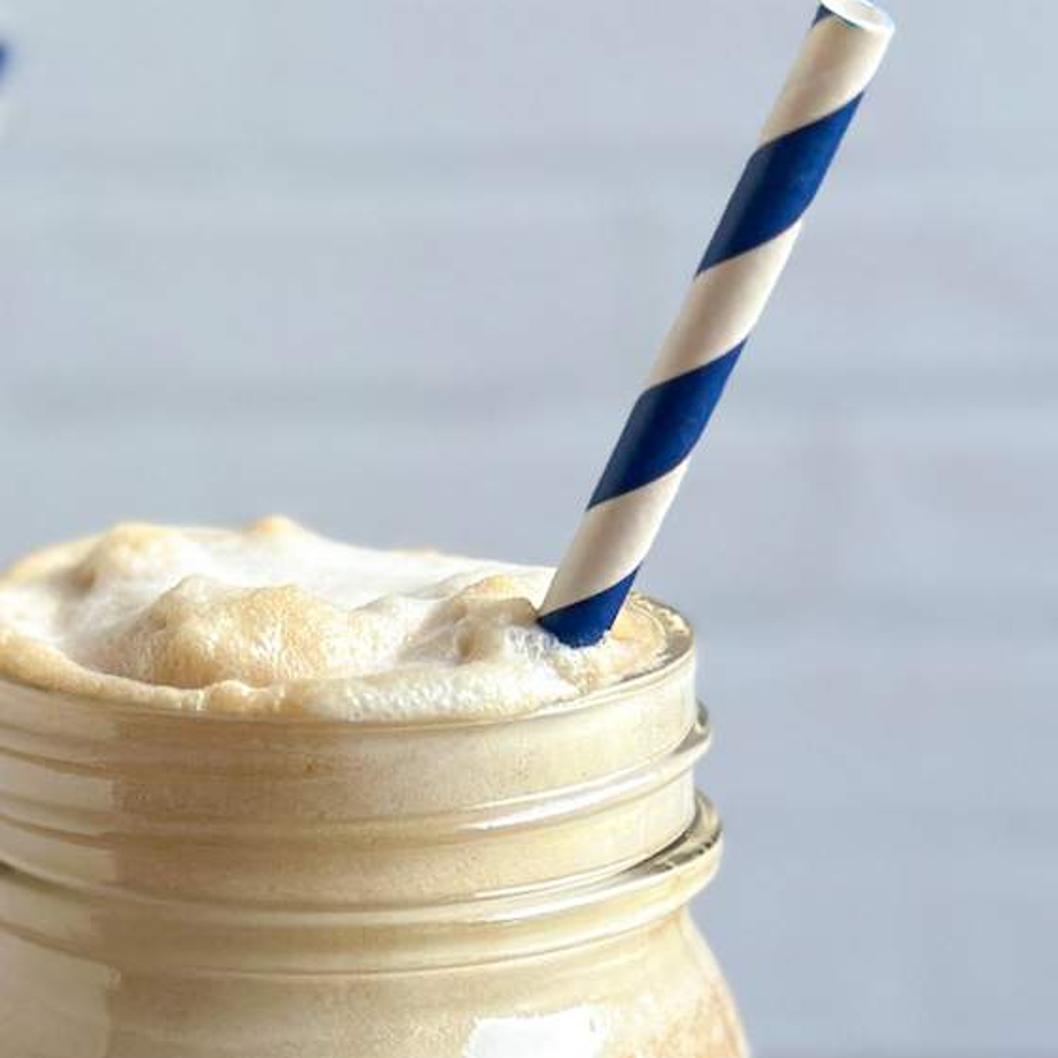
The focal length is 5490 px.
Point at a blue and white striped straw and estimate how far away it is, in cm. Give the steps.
Pixel: (715, 316)
Opposite edges: (563, 637), (866, 2)
Apparent size = √((866 − 563)² + (637 − 2)²) = 704 px
True size ≈ 6.4 cm
Depth = focal length × true size / apparent size = 5490 × 6.4 / 704 = 49.9 cm
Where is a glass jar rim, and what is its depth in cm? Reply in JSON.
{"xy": [276, 728], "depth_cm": 50.7}
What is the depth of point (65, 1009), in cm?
53.3
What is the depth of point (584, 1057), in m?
0.525
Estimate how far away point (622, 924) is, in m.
0.529
